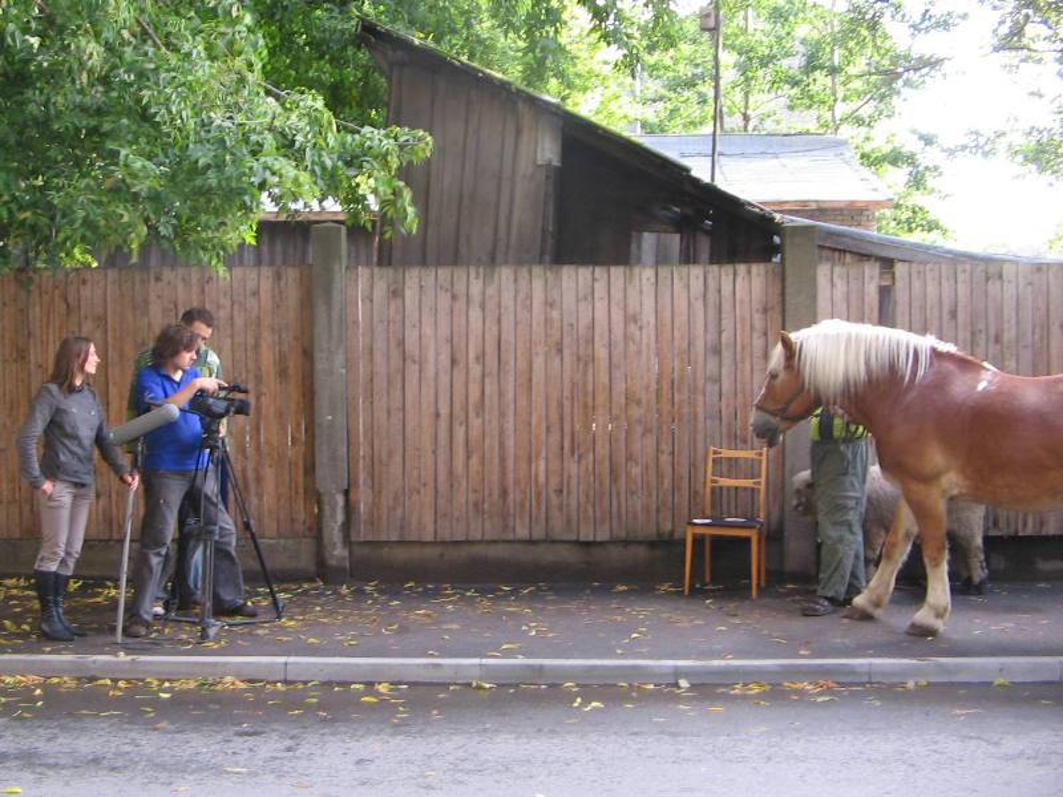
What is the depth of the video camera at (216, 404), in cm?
781.2
